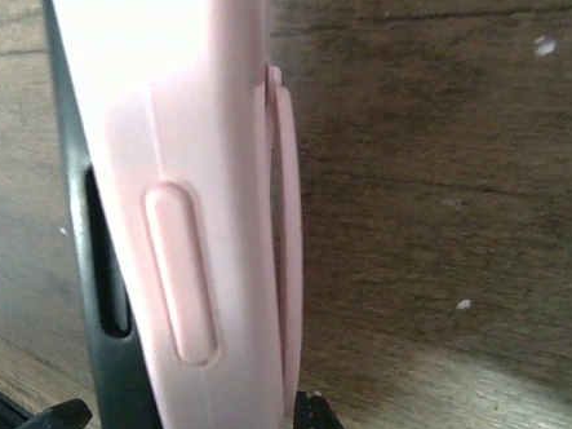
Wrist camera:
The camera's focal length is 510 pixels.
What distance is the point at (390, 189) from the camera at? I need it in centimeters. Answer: About 10.7 cm.
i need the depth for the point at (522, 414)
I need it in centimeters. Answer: About 10.2 cm.
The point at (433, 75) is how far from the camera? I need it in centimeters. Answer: About 9.7 cm.
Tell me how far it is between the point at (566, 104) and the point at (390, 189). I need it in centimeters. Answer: About 3.5 cm.
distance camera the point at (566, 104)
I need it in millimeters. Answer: About 85 mm.
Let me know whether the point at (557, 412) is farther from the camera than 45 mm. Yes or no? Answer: Yes.
